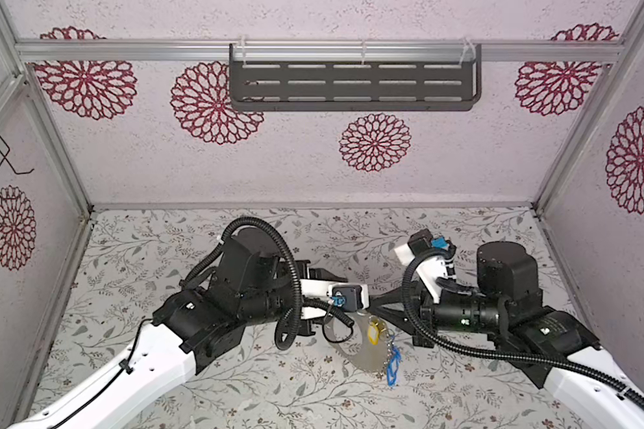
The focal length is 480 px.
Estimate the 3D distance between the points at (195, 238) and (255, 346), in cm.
33.6
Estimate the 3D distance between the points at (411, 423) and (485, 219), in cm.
58.2
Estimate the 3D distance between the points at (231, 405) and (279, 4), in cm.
75.5
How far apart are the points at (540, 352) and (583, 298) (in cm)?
71.4
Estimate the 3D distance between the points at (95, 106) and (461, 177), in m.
0.892
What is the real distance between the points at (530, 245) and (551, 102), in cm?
32.6
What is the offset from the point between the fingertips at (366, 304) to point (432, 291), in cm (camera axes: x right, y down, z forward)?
7.4, -2.5, -7.6
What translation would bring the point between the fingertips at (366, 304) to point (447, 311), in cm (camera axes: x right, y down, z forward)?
9.5, 0.1, -7.4
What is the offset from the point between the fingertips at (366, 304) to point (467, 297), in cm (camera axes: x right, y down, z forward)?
12.0, -1.8, -7.6
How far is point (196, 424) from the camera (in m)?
0.885
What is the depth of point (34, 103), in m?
1.015
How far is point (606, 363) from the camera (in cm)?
51.0
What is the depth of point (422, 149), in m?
1.166
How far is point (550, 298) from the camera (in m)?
1.064
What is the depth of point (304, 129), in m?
1.118
